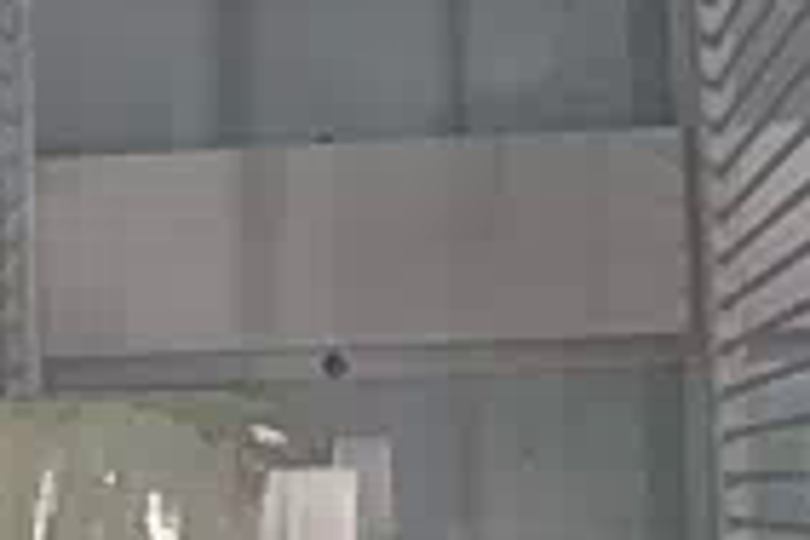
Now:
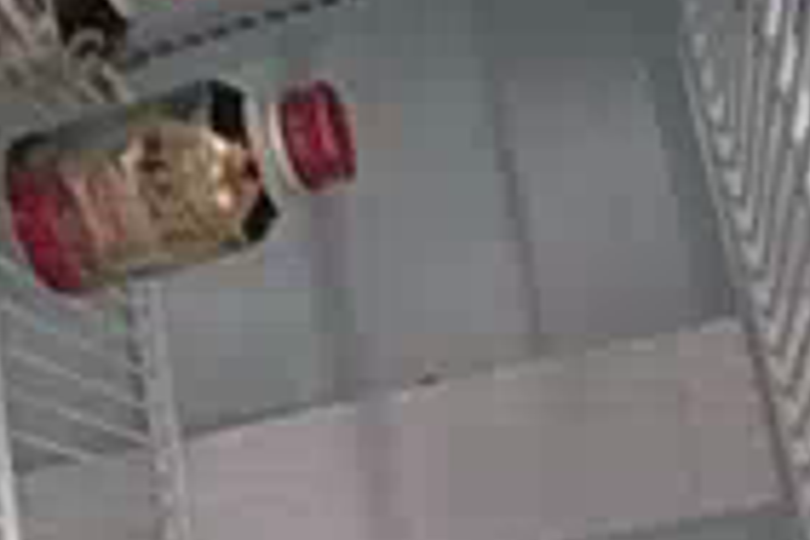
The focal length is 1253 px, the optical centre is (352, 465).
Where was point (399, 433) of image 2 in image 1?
[288, 193]
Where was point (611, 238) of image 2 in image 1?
[553, 17]
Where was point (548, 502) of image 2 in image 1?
[443, 295]
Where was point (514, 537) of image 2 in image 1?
[400, 327]
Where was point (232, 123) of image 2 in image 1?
out of view
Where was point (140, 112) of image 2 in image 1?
out of view
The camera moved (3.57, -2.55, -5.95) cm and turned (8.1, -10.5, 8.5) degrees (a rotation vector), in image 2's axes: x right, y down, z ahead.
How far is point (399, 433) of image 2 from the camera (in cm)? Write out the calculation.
In image 1: (288, 193)
Lens distortion: small
Without the rotation = (288, 193) rotated by (-8.1, 10.5, -8.5) degrees = (491, 368)
Disparity in x = 491 − 399 = 92 px
Pixels from centre = 491 − 352 = 139 px
Depth = (focal length × move right − pixels from centre × move ahead) ÷ disparity = (1253 × 3.57 − 139 × (-5.95)) ÷ 92 = (4473.21 − (-827.05)) ÷ 92 = 5300.26 ÷ 92 = 57.6 cm
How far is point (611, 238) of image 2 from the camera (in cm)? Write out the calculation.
In image 1: (553, 17)
Lens distortion: small
Without the rotation = (553, 17) rotated by (-8.1, 10.5, -8.5) degrees = (727, 153)
Disparity in x = 727 − 611 = 116 px
Pixels from centre = 727 − 352 = 375 px
Depth = (focal length × move right − pixels from centre × move ahead) ÷ disparity = (1253 × 3.57 − 375 × (-5.95)) ÷ 116 = (4473.21 − (-2231.25)) ÷ 116 = 6704.46 ÷ 116 = 57.8 cm
